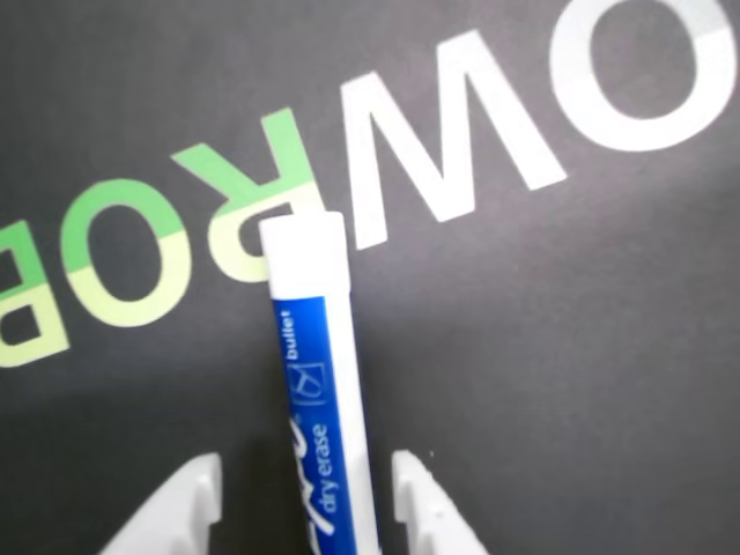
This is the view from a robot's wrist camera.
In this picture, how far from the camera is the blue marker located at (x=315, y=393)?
About 8.6 cm

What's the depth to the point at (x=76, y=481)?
About 11.9 cm

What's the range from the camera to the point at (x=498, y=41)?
About 8.9 cm

